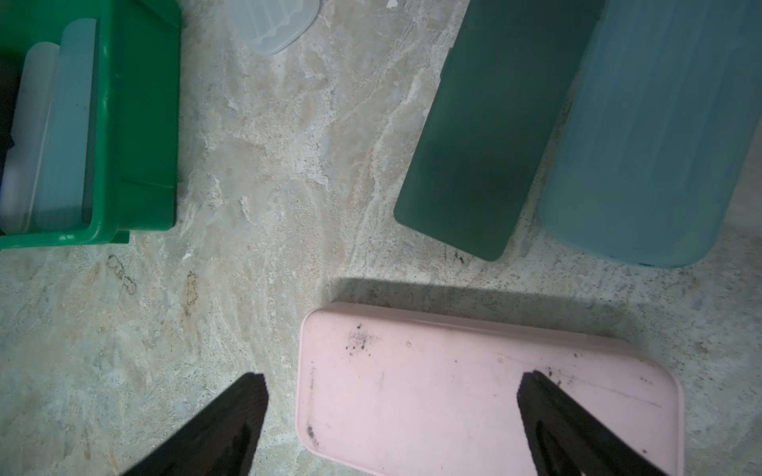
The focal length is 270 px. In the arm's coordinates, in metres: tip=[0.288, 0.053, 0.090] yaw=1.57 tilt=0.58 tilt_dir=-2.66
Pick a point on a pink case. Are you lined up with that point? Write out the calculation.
Pink case: pixel (408, 380)
Going straight down, the gripper lands at: (415, 336)
Error right in the picture ≈ -0.004 m
Error up in the picture ≈ -0.024 m
Picture right, in the arm's axes = (cos(yaw), sin(yaw)) = (cos(1.57), sin(1.57)) = (0.001, 1.000)
Picture up, in the arm's axes = (-sin(yaw), cos(yaw)) = (-1.000, 0.001)
Move = error right * picture right + error up * picture up = -0.004 * (0.001, 1.000) + (-0.024) * (-1.000, 0.001) = (0.024, -0.004) m
New position = tip + move = (0.288, 0.053) + (0.024, -0.004) = (0.312, 0.049) m
Length of the move = sqrt(0.024^2 + (-0.004)^2) = 0.024 m
Lined up (within 0.02 m)? 0.024 >= 0.02, so no
